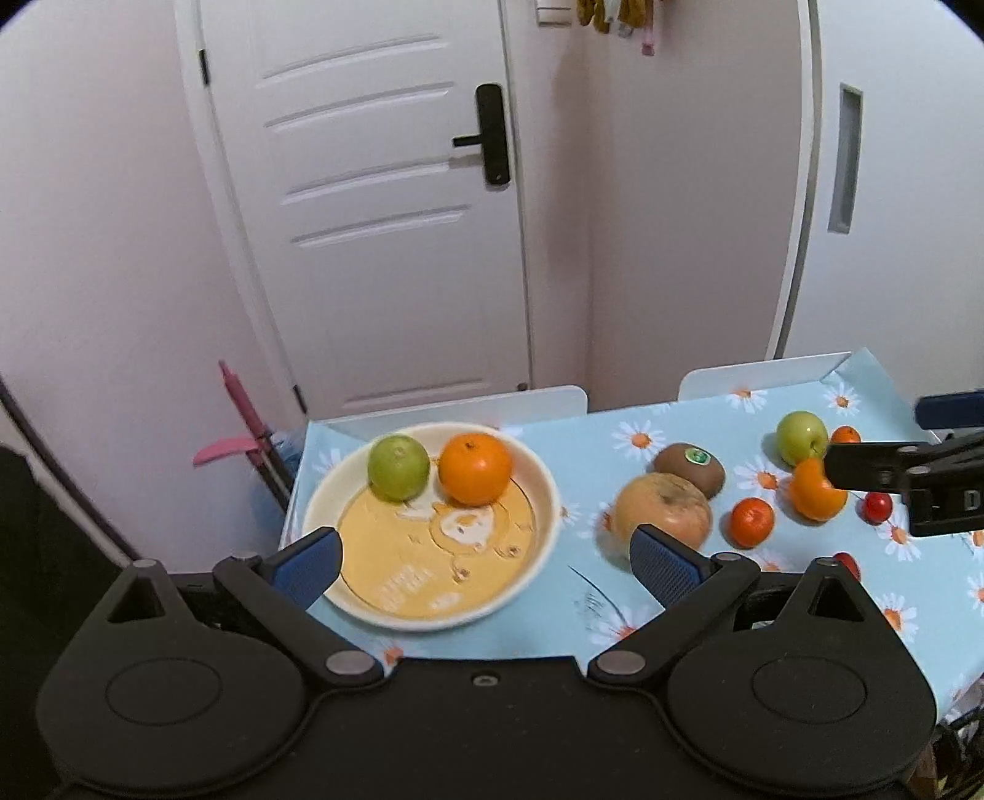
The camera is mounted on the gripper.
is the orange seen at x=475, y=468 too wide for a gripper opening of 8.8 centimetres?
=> No
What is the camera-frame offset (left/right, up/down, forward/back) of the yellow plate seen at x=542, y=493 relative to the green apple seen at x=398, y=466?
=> 11.5 centimetres right, then 2.0 centimetres down, then 0.6 centimetres back
